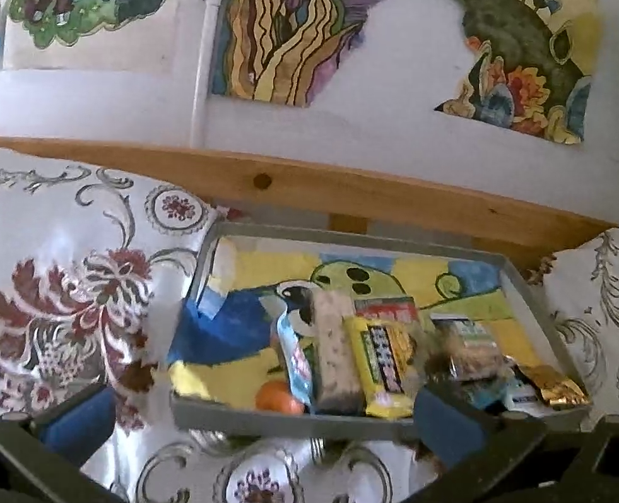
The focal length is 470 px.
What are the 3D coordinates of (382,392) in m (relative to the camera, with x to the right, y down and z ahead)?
(0.053, 0.101, 0.323)

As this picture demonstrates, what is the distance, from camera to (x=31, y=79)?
1.770ft

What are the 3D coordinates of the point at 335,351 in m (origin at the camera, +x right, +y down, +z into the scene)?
(0.021, 0.080, 0.373)

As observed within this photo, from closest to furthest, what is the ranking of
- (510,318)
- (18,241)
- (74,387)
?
1. (74,387)
2. (18,241)
3. (510,318)

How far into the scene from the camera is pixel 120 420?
31.4 centimetres

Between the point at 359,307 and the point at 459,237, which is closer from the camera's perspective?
the point at 359,307

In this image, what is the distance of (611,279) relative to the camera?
17.65 inches

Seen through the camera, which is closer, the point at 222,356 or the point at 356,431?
the point at 356,431

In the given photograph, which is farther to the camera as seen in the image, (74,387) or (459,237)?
(459,237)

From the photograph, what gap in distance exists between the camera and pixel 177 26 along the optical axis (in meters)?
0.53

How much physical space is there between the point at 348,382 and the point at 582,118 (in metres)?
0.54

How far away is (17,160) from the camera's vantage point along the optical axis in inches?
15.41

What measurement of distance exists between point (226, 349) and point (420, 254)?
0.27 meters

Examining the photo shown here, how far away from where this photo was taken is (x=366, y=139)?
59.5 cm

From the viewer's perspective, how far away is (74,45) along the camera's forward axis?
53.1cm

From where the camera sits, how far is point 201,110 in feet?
1.87

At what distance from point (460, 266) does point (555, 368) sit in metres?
0.18

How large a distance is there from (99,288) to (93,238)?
0.167 ft

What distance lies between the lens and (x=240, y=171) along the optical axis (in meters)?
0.54

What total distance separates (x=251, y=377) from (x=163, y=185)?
0.758 feet

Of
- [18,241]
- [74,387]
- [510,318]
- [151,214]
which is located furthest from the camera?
[510,318]

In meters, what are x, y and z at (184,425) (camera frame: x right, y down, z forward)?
(-0.091, 0.128, 0.320)

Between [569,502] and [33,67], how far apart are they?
70.4 centimetres
